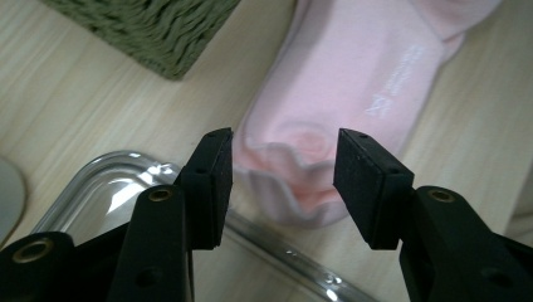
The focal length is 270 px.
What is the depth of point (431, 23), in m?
0.155
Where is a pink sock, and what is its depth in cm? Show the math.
Position in the image: (365, 50)
Edges: (286, 43), (411, 126)
Span in pixels = sqrt((411 - 286)^2 + (126 - 43)^2) = 150 px
Real span ≈ 8.6 cm
Distance from the camera = focal length * real span / span in pixels = 270 * 8.6 / 150 = 15.5 cm
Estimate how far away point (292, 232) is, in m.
0.139
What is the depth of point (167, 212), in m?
0.063
